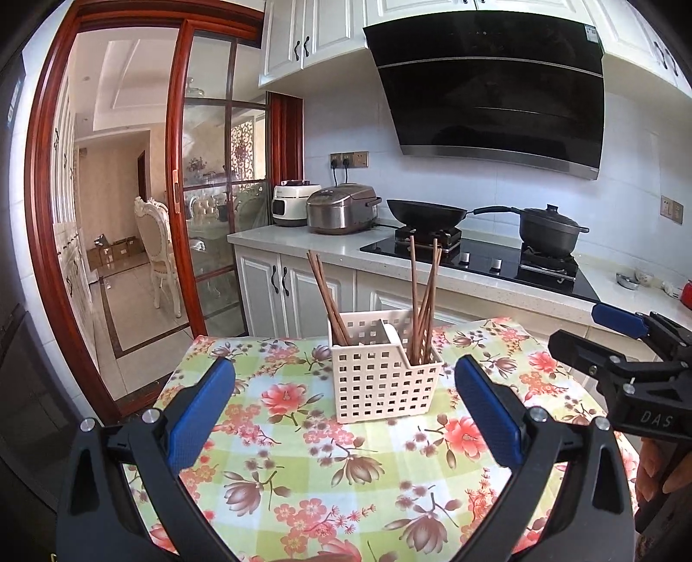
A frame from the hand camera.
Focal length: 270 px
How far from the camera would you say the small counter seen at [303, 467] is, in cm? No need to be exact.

28 cm

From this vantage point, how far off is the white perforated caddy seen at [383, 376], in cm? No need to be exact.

33 cm

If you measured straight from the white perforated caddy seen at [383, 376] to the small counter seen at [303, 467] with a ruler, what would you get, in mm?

163 mm

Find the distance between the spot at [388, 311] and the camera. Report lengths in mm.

377 mm

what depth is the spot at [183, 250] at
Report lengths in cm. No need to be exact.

119 cm

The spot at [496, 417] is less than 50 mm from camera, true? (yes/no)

no

